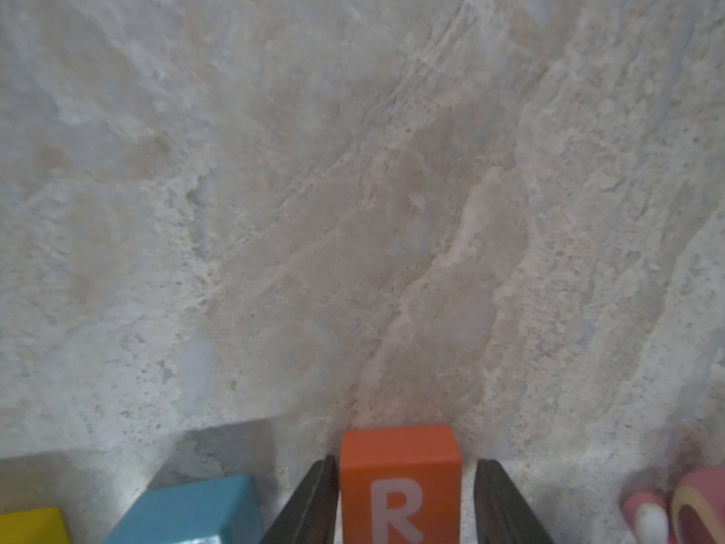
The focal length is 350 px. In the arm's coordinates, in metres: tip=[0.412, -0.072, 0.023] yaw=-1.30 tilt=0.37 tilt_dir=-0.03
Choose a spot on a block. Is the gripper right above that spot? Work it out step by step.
Block: at (400, 465)
Where the gripper would land: (406, 477)
Gap right in the picture ≈ -0.002 m
Gap up in the picture ≈ 0.008 m
Picture right, in the arm's axes = (cos(yaw), sin(yaw)) = (cos(-1.30), sin(-1.30)) = (0.267, -0.964)
Picture up, in the arm's axes = (-sin(yaw), cos(yaw)) = (0.964, 0.267)
Move = gap right · picture right + gap up · picture up = -0.002 · (0.267, -0.964) + 0.008 · (0.964, 0.267) = (0.007, 0.004) m
Goal = tip + move = (0.412, -0.072) + (0.007, 0.004) = (0.419, -0.068) m
Distance to move = √(0.007² + 0.004²) = 0.008 m
Lined up (within 0.02 m)? 0.008 < 0.02, so yes
